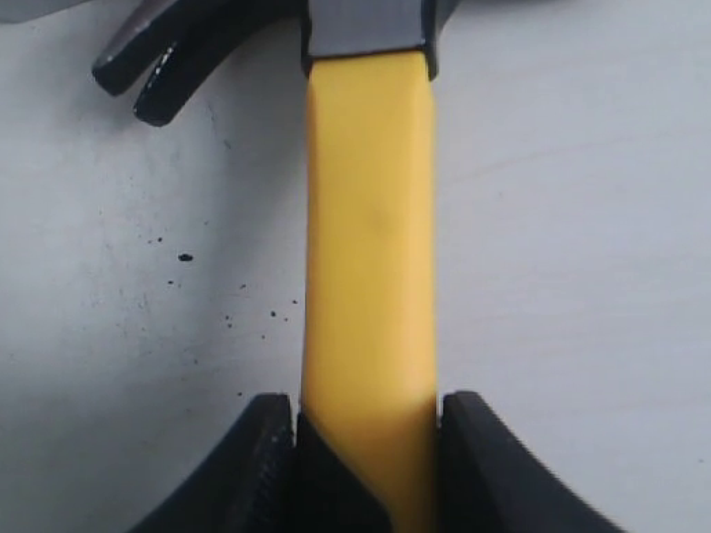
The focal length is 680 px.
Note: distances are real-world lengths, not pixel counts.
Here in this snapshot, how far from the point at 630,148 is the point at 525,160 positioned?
22 millimetres

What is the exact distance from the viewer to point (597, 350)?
0.503ft

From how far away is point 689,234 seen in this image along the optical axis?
146 millimetres

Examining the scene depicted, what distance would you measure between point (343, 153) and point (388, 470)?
0.049m

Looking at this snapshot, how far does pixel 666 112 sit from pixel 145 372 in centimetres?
14.0

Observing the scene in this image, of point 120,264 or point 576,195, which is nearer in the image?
point 576,195

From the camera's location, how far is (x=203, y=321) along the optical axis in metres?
0.174

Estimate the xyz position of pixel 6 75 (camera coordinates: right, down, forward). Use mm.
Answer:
(-91, -50, 179)

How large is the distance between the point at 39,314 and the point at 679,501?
165 mm

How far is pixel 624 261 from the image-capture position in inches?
5.89

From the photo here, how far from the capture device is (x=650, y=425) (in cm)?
15.2

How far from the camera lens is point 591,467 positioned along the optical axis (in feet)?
0.513

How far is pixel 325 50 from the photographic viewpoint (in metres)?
0.112

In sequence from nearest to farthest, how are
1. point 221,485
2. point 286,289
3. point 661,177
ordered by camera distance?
point 221,485, point 661,177, point 286,289

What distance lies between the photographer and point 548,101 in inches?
5.89

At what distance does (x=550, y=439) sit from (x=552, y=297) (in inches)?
1.30

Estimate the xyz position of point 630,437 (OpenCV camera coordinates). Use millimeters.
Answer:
(61, 38, 154)

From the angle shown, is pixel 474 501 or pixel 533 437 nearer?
pixel 474 501

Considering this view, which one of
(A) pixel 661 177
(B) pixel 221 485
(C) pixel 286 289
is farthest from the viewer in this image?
(C) pixel 286 289

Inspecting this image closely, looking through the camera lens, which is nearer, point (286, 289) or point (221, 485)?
point (221, 485)

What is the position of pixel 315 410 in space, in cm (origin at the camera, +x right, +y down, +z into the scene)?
(-0.6, 2.2, 10.2)

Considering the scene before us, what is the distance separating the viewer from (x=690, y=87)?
0.143 meters

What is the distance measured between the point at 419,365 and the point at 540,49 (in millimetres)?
84
